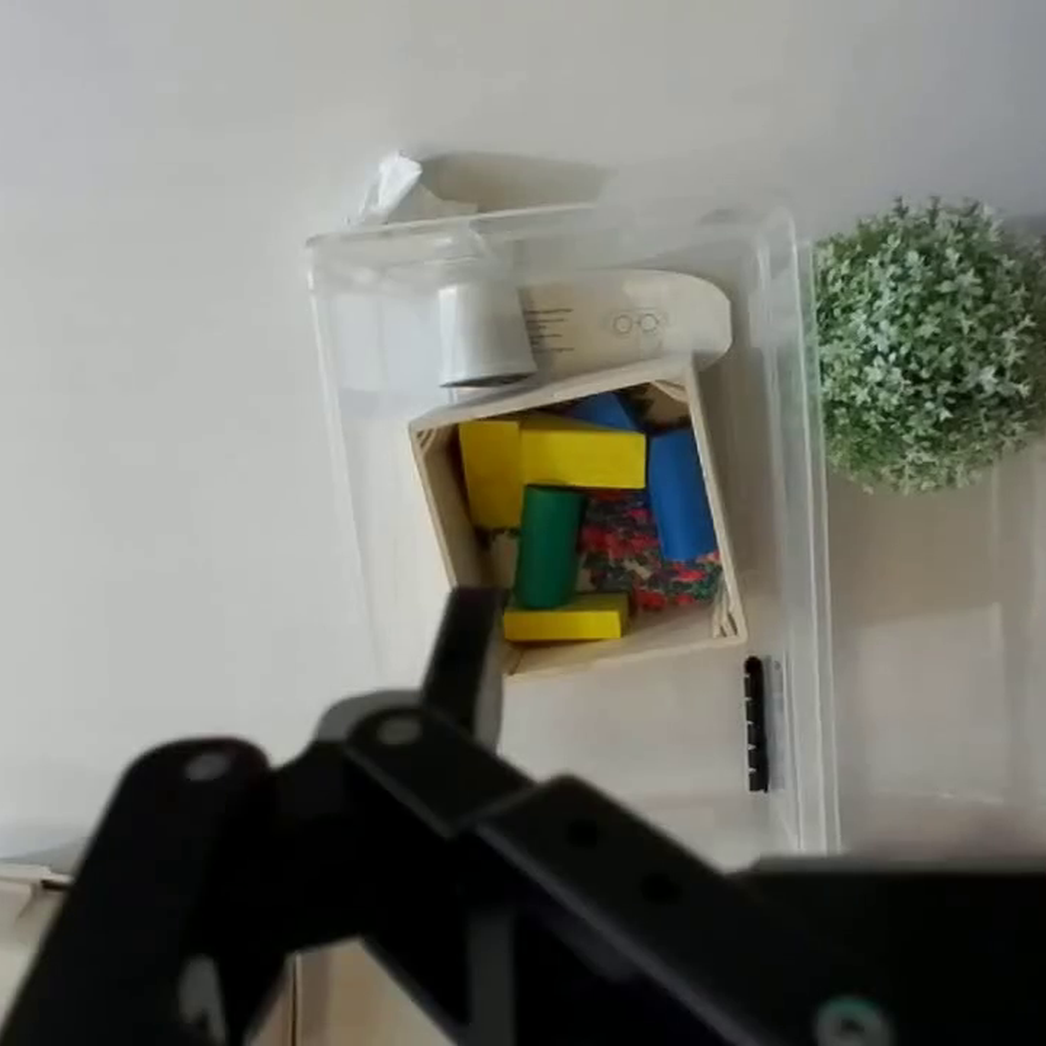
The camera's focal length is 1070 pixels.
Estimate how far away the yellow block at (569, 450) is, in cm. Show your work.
Actual span ≈ 5.9 cm
Opposite edges: (522, 448), (646, 455)
Span in the image = √((646 - 522)² + (455 - 448)²) = 124 px
Distance from the camera = focal length · actual span / span in the image = 1070 · 5.9 / 124 = 50.9 cm
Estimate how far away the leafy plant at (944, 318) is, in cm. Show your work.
Actual span ≈ 11.6 cm
Opposite edges: (936, 201), (957, 485)
Span in the image = √((957 - 936)² + (485 - 201)²) = 285 px
Distance from the camera = focal length · actual span / span in the image = 1070 · 11.6 / 285 = 43.6 cm
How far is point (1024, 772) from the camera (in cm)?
56.9
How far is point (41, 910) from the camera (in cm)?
58.4
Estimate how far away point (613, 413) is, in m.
0.503
